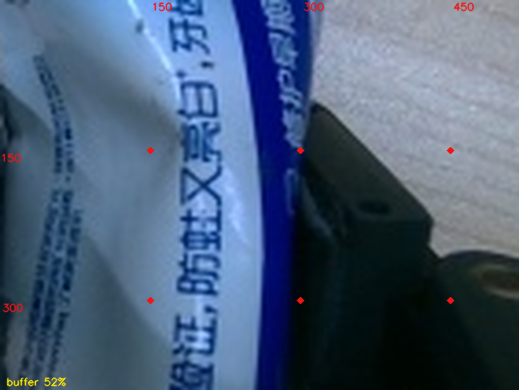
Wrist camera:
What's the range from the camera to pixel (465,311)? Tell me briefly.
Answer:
I'd estimate 2.8 inches.
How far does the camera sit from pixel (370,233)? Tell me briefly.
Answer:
Roughly 2.9 inches.
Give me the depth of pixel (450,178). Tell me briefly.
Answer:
Looks like 4.8 inches.
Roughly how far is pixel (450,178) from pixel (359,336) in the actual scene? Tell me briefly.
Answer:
Roughly 2.0 inches.
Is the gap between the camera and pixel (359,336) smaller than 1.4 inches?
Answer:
No.
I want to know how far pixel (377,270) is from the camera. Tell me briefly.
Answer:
Looks like 2.9 inches.
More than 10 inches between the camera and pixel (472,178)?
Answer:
No.
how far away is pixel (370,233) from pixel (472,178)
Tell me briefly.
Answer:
2.1 inches or so.
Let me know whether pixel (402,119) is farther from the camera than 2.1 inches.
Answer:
Yes.
